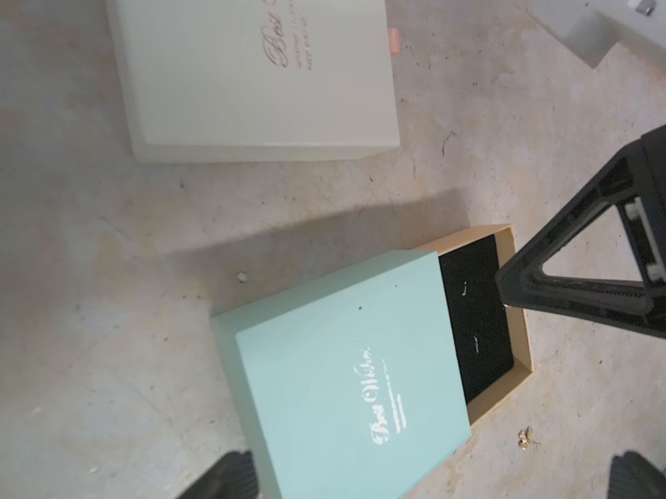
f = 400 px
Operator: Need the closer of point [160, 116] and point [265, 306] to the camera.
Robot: That would be point [160, 116].
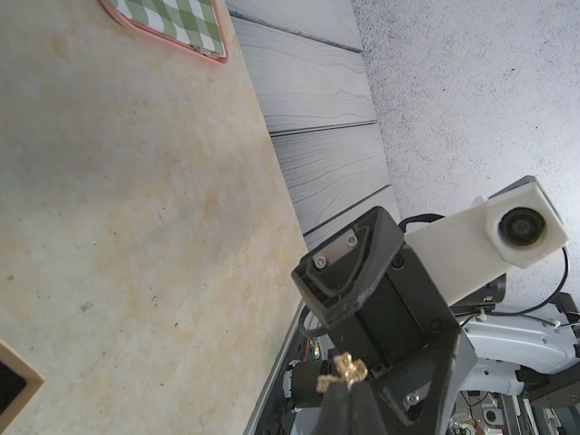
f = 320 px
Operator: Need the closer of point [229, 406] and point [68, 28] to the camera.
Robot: That would be point [68, 28].
